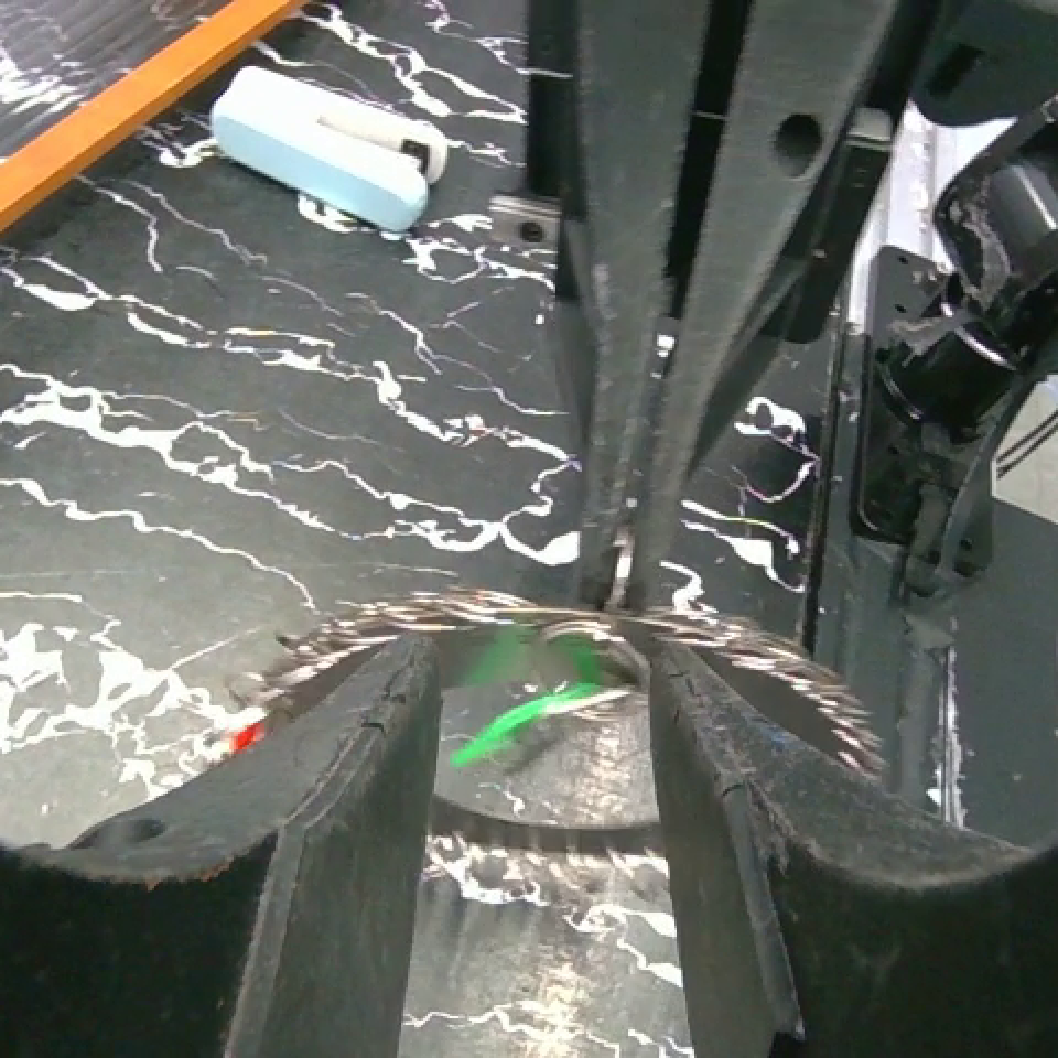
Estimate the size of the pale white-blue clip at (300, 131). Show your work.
Actual size ≈ 10.2 cm
Opposite edges: (221, 97), (428, 186)
Apparent size = sqrt((428 - 221)^2 + (186 - 97)^2) = 225 px
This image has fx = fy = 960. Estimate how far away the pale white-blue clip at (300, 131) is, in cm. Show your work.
Distance = focal length * actual size / apparent size = 960 * 10.2 / 225 = 43.5 cm
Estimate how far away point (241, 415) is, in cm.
38.9
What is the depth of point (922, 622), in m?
0.425
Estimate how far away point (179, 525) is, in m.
0.359
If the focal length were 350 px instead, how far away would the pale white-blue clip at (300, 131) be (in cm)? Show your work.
Distance = focal length * actual size / apparent size = 350 * 10.2 / 225 = 15.9 cm
